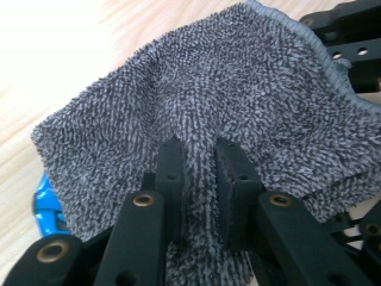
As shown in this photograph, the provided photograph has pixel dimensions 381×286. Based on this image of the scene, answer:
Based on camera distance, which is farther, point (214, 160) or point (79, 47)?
point (79, 47)

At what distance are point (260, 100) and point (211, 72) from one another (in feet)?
0.092

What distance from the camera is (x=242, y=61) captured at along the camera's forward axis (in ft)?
0.406

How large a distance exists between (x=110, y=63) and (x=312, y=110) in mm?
151

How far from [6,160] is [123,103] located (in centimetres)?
10.4

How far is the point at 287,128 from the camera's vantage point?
0.339 ft

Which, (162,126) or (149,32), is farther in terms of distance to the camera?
(149,32)

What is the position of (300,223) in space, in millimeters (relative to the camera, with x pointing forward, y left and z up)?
(60, -25, -18)

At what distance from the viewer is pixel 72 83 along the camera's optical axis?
186 millimetres

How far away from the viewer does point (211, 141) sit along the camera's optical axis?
100 millimetres

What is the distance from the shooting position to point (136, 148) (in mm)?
100

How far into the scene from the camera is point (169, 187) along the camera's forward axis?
0.241 feet

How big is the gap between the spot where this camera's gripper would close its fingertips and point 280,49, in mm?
60

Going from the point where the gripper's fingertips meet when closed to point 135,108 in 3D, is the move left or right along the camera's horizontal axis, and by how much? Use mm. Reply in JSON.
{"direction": "left", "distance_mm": 26}

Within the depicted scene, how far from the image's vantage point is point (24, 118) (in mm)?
171

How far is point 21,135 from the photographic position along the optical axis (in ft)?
0.542

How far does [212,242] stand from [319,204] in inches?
1.65

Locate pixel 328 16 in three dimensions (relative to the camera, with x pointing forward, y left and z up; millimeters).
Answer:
(136, -70, 65)

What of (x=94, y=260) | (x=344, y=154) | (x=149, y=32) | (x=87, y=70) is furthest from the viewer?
(x=149, y=32)

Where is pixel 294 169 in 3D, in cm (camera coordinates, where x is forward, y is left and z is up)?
(9.6, -3.8, -1.0)

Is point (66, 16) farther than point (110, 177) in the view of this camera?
Yes

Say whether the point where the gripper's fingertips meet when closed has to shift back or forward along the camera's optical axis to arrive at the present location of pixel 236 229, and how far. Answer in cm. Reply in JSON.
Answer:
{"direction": "back", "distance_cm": 3.7}

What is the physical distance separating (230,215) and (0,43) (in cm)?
23.2

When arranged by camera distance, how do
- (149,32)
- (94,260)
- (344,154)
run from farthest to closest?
1. (149,32)
2. (344,154)
3. (94,260)

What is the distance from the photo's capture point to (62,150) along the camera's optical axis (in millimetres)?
104

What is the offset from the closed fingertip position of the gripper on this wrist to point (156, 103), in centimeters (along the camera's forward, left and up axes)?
(0.2, 1.7, 2.5)
